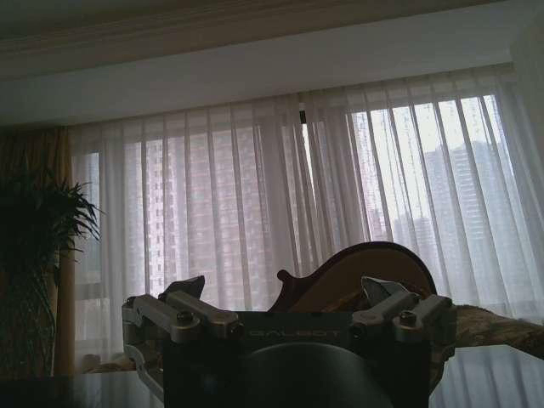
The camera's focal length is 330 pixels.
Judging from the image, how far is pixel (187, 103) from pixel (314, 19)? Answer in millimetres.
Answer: About 1153 millimetres.
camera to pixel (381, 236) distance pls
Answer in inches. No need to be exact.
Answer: About 95 inches.
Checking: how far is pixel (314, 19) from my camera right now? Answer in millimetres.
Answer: About 1799 millimetres.
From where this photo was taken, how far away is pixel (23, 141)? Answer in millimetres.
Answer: About 2683 millimetres.
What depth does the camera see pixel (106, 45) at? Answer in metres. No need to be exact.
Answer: About 1.91 metres.
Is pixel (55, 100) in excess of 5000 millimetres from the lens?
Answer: Nope.
